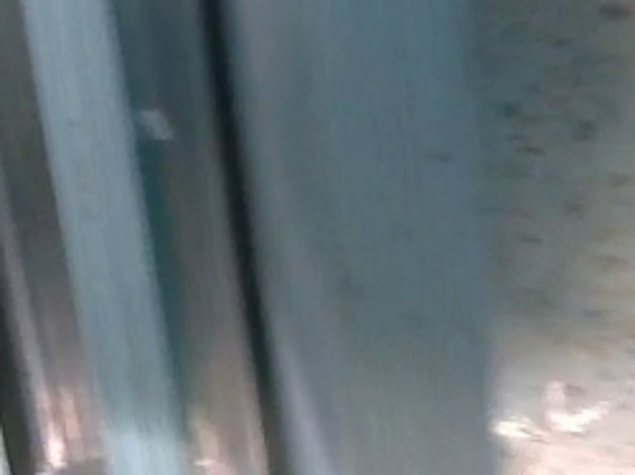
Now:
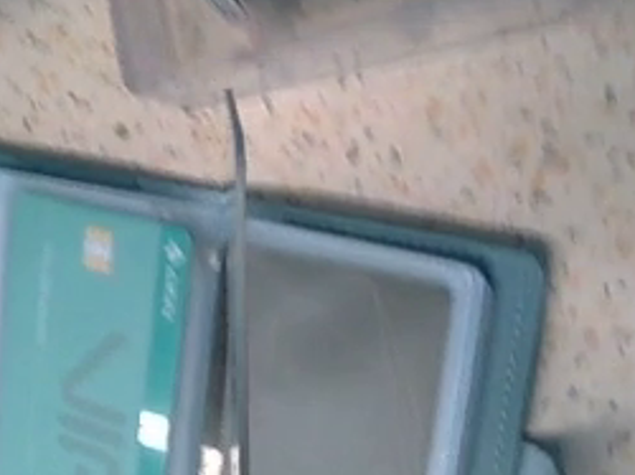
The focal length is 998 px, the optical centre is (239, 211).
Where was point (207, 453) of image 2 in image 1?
out of view
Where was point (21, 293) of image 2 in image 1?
out of view
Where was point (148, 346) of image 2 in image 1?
out of view
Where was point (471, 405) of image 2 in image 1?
out of view
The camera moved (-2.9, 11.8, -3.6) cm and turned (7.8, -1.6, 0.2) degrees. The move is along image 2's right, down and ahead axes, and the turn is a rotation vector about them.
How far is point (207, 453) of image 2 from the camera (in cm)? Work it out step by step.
Same point in image 1: out of view, so can't triangulate
Depth ≈ 23.9 cm
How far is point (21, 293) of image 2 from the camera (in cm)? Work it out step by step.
Same point in image 1: out of view, so can't triangulate
Depth ≈ 26.1 cm
